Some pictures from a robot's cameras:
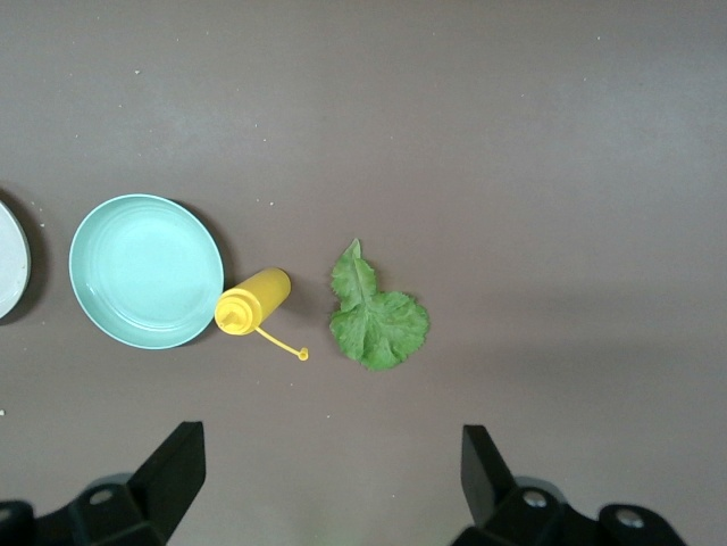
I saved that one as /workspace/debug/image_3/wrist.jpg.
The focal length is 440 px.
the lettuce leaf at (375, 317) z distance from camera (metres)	0.56
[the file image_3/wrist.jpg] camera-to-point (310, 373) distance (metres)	0.59
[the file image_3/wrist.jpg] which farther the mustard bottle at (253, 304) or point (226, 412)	point (226, 412)
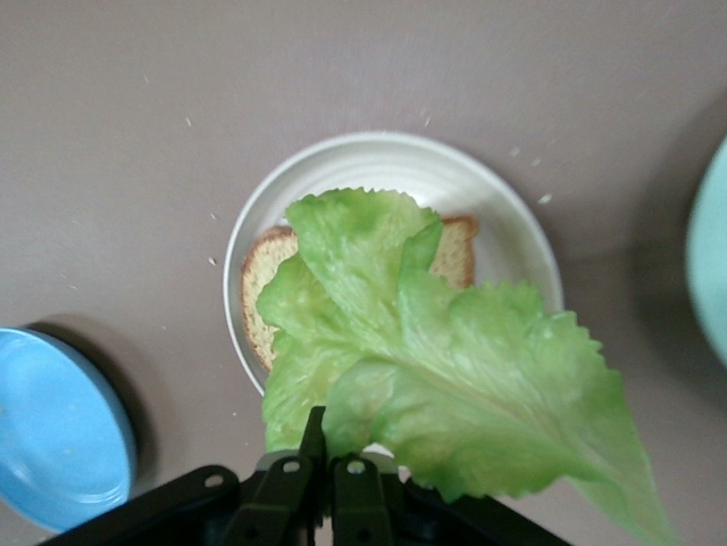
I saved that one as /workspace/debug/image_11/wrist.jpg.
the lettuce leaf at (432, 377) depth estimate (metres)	0.12
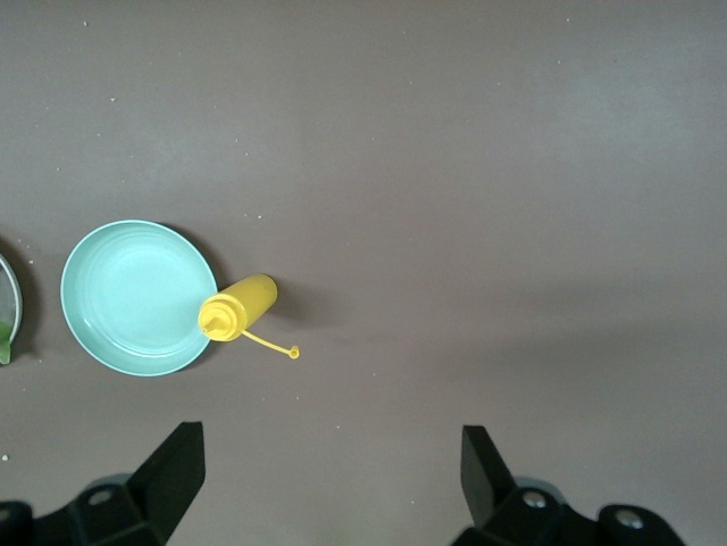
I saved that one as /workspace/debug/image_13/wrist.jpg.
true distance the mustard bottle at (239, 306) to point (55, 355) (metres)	0.35
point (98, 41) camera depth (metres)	0.51
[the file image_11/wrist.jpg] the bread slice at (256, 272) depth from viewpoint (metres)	0.27
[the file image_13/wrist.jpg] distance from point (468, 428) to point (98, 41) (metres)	0.61
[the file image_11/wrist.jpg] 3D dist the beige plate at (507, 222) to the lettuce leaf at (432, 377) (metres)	0.13
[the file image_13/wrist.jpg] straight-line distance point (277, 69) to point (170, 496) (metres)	0.50
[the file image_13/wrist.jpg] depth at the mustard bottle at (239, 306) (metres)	0.42
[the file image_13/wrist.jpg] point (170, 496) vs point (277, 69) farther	point (277, 69)
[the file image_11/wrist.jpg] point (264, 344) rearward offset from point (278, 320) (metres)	0.14
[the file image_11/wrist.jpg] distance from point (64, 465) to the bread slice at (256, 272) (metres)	0.31
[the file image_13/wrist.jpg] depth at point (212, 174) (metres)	0.54
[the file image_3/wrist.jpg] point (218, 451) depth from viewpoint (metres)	0.62
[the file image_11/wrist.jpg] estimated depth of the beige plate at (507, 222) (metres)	0.22
